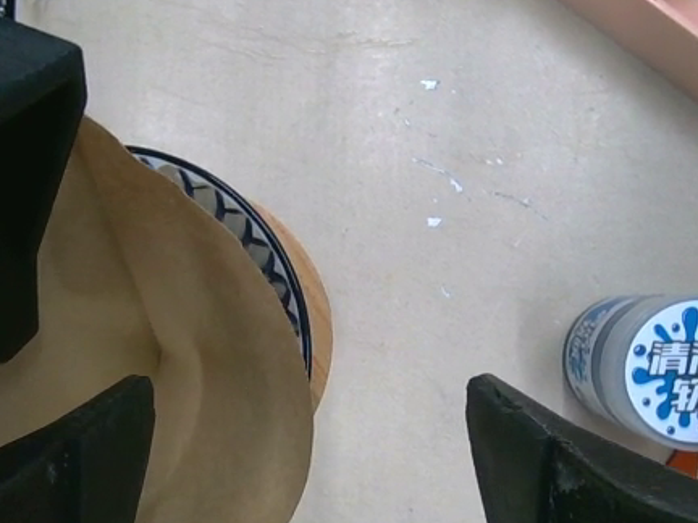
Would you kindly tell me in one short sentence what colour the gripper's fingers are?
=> The gripper's fingers are black.
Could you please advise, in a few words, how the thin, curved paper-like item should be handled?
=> Gently, by its edge, without crushing it.
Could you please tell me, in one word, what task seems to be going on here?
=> Grasping
What's the range from the camera to the small blue-labelled can @ <668, 367>? (in centimetres) Format: JSON
=> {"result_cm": 26.2}
am i right that the tan paper coffee filter @ <191, 409> is further from camera than pixel <660, 18>
Format: JSON
=> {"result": false}
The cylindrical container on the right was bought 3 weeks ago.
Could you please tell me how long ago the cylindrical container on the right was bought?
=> 3 weeks ago.
farther from camera: pixel <406, 522> or pixel <254, 459>? Format: JSON
=> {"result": "pixel <406, 522>"}
